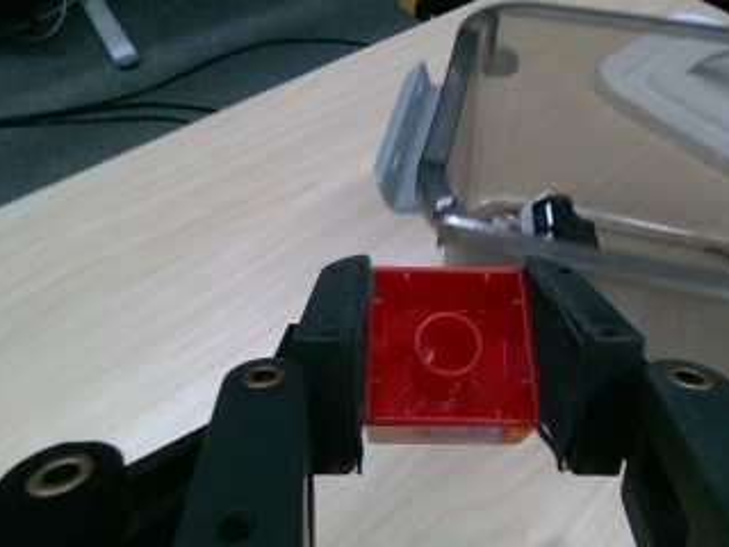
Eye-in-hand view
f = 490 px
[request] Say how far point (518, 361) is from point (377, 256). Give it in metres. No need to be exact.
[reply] 0.23 m
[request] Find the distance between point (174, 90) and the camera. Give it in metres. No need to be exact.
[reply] 1.45 m
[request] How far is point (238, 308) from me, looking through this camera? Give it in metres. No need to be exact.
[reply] 0.30 m
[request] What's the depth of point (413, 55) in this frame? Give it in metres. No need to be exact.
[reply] 0.44 m
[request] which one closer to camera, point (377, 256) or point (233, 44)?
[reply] point (377, 256)
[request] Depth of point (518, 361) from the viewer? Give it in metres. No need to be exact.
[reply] 0.09 m
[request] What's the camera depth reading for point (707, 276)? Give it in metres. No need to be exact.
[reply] 0.15 m
